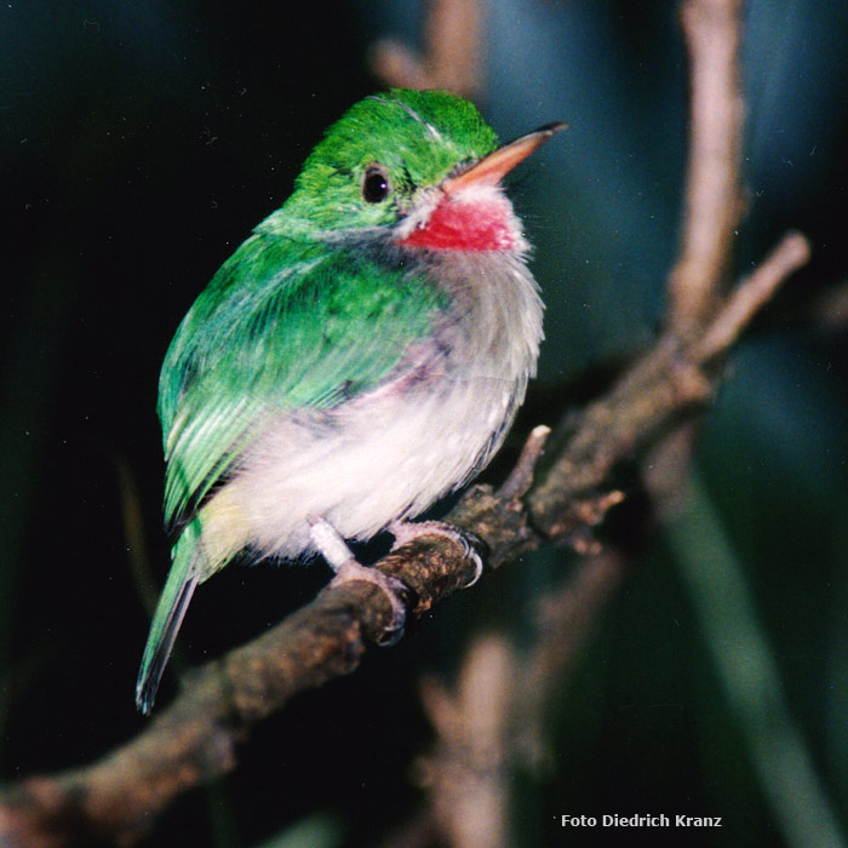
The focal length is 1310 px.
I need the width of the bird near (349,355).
Something like 43 millimeters.

